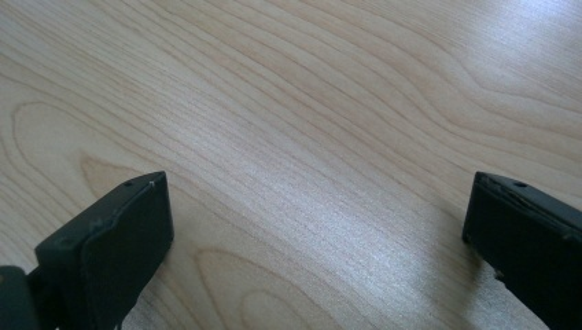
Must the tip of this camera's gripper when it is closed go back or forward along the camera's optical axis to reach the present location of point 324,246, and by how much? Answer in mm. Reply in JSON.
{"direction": "back", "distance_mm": 18}

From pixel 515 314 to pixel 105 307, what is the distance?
0.348 ft

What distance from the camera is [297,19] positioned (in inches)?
5.57

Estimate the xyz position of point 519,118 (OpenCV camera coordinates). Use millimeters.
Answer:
(90, -18, 116)

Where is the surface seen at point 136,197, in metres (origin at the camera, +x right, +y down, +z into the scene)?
(-0.035, 0.007, 0.068)

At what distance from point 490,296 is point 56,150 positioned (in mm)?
155

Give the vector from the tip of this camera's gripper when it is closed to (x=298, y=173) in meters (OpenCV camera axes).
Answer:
(-0.006, -0.003, -0.007)

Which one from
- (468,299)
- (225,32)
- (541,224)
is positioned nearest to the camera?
(541,224)

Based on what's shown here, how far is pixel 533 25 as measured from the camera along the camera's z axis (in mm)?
139

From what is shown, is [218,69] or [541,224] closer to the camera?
[541,224]

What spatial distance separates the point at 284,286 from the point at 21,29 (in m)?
0.169

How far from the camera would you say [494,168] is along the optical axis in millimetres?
106

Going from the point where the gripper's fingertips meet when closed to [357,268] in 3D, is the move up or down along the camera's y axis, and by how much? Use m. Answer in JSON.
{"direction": "down", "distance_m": 0.025}

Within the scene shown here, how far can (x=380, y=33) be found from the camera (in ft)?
0.450

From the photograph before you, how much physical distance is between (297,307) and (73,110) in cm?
11.4

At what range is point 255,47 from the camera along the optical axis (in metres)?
0.134

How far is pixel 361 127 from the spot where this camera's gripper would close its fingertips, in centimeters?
2.8

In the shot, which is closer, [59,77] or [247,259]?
[247,259]

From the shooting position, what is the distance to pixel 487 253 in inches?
2.99

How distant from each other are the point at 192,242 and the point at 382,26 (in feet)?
0.408

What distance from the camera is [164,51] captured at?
133 millimetres

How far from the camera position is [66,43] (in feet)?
0.447

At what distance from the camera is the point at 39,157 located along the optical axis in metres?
0.109

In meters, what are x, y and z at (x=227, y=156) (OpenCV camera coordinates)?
(-0.023, -0.003, 0.109)

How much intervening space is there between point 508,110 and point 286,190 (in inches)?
3.72

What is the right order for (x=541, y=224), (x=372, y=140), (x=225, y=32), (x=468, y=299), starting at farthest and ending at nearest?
(x=225, y=32)
(x=372, y=140)
(x=468, y=299)
(x=541, y=224)
